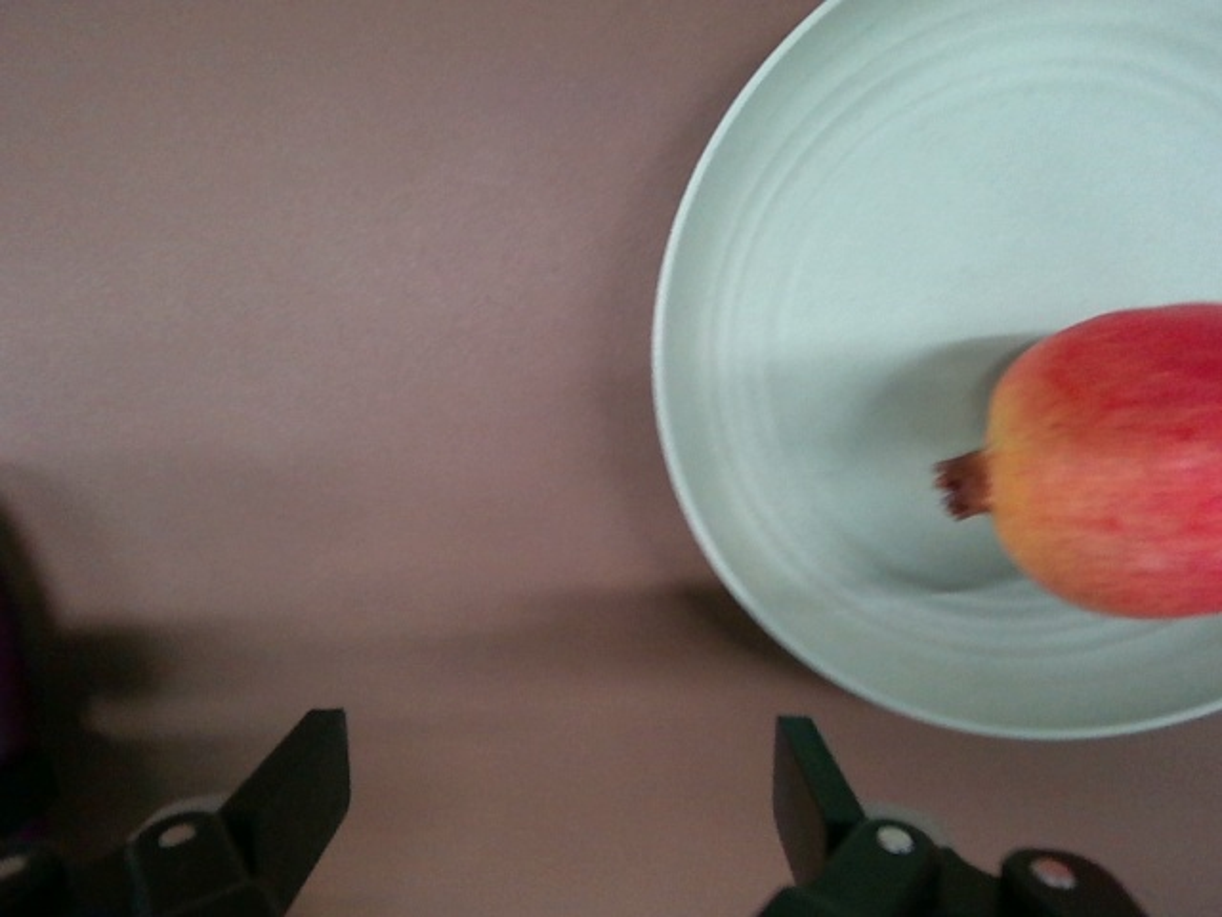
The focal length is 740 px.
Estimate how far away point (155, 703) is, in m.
0.279
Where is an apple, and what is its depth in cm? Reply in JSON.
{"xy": [1117, 459], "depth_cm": 16.4}
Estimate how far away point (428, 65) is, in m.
0.229
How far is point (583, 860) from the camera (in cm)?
27.2
